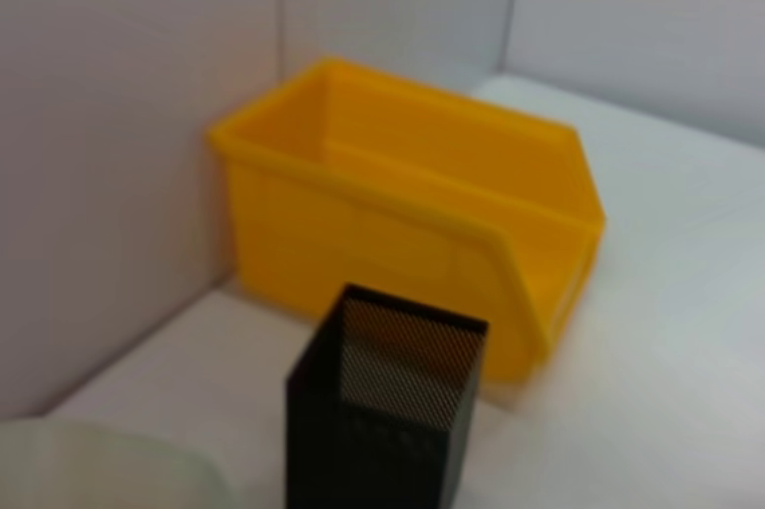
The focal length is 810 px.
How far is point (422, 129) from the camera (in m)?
0.563
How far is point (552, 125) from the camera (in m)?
0.527
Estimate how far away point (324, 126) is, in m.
0.586
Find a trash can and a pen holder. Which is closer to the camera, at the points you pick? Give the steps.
Trash can: pixel (401, 212), depth ≈ 44.5 cm
Pen holder: pixel (382, 427), depth ≈ 33.0 cm
Comparison: 33.0 < 44.5
Answer: pen holder
